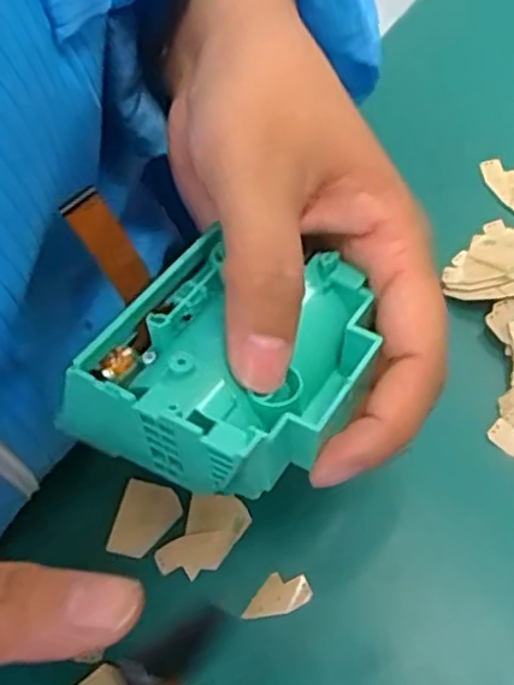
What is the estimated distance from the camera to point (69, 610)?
0.149 metres

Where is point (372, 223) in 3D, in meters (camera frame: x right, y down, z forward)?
(0.033, -0.033, 0.206)

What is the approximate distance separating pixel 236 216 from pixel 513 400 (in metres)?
0.154

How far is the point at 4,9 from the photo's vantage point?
0.193m

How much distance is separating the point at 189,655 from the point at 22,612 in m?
0.124

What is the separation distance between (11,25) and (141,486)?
161 millimetres

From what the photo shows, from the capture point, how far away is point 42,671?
0.842ft

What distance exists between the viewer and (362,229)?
8.15 inches

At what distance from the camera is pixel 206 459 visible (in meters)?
0.182

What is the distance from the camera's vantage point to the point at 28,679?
0.834 ft

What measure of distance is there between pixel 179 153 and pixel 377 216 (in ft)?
0.248

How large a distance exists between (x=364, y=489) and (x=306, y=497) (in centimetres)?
2.4

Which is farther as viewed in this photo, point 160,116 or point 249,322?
point 160,116

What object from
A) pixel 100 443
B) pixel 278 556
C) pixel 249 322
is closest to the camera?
pixel 249 322

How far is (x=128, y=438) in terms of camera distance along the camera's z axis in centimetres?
20.1

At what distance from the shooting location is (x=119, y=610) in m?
0.148

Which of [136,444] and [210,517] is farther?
[210,517]

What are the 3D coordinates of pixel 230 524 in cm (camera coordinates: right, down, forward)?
(-1.0, 7.1, 27.4)

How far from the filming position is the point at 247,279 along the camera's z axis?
183 mm

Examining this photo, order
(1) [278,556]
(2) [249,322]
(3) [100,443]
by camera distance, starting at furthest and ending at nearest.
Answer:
(1) [278,556]
(3) [100,443]
(2) [249,322]

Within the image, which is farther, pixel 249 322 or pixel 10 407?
pixel 10 407

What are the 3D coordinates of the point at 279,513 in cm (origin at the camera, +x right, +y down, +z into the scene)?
(0.9, 6.7, 27.4)

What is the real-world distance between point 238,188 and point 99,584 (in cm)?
10.1
